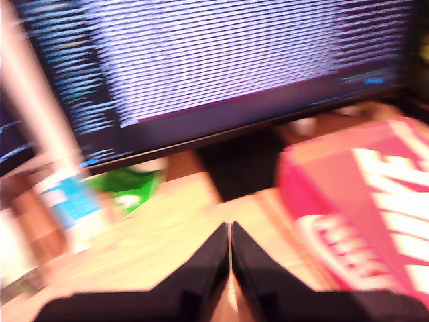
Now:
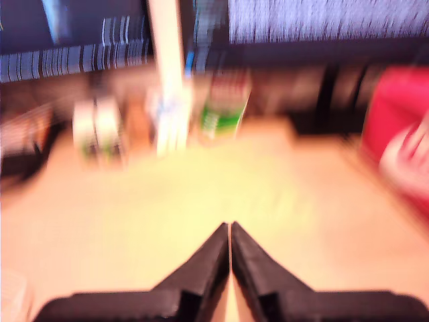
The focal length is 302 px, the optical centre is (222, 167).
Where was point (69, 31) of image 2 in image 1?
out of view
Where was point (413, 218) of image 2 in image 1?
hidden
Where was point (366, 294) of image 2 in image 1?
on the gripper
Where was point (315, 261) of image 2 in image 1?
out of view
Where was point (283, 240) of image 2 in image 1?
out of view
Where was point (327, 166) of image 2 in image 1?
hidden
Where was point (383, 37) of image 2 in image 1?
[284, 101]
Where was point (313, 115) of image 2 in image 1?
[231, 164]
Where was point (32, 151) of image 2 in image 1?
out of view
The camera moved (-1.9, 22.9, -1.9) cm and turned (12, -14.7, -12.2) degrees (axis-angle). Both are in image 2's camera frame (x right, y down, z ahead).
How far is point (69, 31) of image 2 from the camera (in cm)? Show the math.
In image 1: out of view, so can't triangulate
Depth ≈ 45.0 cm
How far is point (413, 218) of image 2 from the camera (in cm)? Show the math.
In image 1: hidden, so can't triangulate
Depth ≈ 33.1 cm
